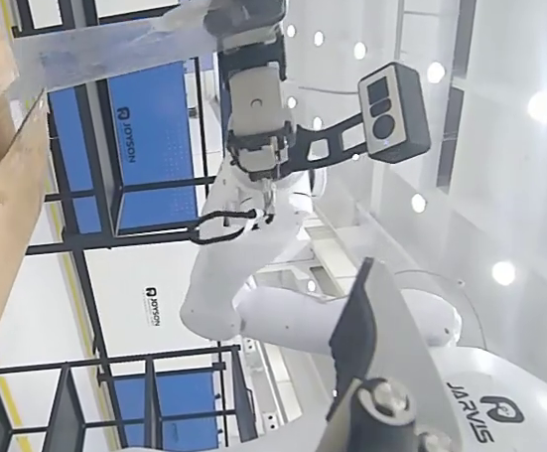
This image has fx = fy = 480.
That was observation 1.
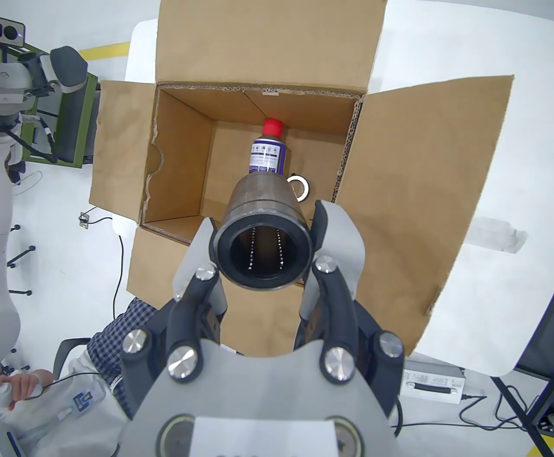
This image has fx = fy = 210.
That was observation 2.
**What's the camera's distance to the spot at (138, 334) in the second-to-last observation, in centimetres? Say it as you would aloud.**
Three hundred fifty-seven centimetres

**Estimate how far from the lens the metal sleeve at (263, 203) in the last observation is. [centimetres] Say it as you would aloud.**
Ten centimetres

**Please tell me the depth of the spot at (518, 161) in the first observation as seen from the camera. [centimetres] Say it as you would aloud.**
Four hundred sixty-six centimetres

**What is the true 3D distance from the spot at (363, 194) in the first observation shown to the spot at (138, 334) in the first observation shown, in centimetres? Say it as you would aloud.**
Three hundred forty-five centimetres

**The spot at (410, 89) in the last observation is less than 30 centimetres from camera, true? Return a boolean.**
True

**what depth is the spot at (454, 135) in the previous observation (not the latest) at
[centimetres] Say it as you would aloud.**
Five hundred fourteen centimetres

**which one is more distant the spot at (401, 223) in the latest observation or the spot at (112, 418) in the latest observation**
The spot at (112, 418) in the latest observation

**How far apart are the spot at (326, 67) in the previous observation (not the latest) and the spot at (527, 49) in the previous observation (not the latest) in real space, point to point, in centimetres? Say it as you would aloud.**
Two hundred twenty centimetres

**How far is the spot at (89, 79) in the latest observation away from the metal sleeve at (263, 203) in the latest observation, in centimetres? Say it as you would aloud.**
Two hundred three centimetres

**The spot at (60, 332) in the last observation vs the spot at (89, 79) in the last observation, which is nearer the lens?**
The spot at (89, 79) in the last observation

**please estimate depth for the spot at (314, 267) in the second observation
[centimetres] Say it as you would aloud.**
Eight centimetres

